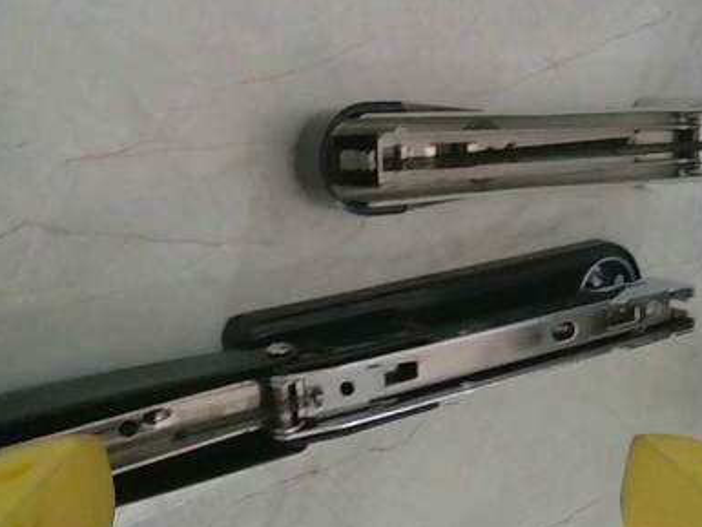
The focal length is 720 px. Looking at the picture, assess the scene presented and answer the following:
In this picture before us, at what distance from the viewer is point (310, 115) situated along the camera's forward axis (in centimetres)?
19.0

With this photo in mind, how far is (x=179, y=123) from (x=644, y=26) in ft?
0.567

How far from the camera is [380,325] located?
19.5 centimetres

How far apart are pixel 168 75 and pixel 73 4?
0.026 meters

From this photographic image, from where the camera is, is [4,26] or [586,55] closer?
[4,26]

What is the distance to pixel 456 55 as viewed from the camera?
21.0 centimetres

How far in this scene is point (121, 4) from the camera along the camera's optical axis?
0.162 meters

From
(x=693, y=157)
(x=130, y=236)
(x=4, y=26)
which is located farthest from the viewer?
(x=693, y=157)

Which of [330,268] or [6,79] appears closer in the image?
[6,79]

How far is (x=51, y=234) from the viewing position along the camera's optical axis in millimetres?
163

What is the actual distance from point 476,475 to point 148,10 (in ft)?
0.566

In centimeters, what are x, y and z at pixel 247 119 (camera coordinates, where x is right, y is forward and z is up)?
(-2.7, 18.1, 3.7)

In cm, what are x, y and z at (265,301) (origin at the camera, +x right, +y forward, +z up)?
(-2.3, 19.2, -1.0)

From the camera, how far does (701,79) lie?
0.879ft

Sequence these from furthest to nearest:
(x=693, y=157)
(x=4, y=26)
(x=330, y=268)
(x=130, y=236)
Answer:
(x=693, y=157)
(x=330, y=268)
(x=130, y=236)
(x=4, y=26)

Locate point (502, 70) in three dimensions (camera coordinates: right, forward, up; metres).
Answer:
(0.047, 0.219, 0.061)

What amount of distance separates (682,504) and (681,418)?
235 millimetres

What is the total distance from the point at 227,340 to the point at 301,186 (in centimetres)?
4.4

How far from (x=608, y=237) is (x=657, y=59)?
6.8 cm

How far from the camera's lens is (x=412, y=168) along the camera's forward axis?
17.6 cm

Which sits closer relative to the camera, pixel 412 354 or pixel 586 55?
pixel 412 354

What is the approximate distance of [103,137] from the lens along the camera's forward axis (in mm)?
165

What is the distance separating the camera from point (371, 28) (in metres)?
0.195
